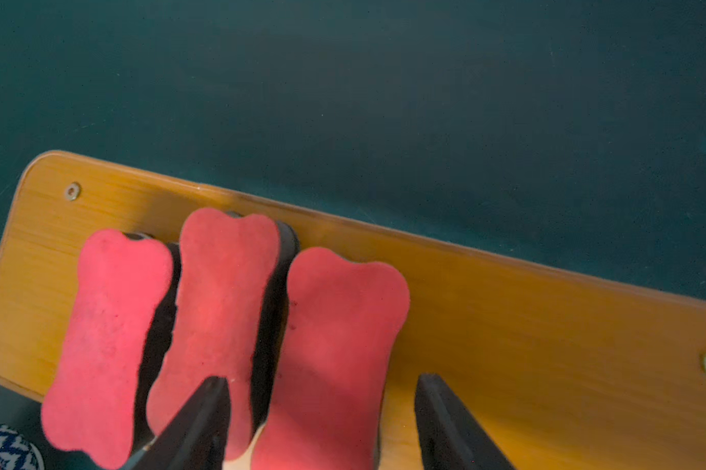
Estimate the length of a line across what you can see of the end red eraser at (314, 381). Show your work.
Physical size: about 3.2 cm
Opposite edges: (276, 375), (383, 394)
Size in pixels = sqrt((383 - 276)^2 + (394 - 375)^2) = 109 px
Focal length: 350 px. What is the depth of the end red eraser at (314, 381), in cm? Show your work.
Depth = focal length * physical size / size in pixels = 350 * 3.2 / 109 = 10.3 cm
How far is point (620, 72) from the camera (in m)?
0.26
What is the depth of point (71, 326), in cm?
12.2
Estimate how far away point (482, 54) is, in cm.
27.9
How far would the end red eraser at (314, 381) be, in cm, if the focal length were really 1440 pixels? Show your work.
Depth = focal length * physical size / size in pixels = 1440 * 3.2 / 109 = 42.3 cm
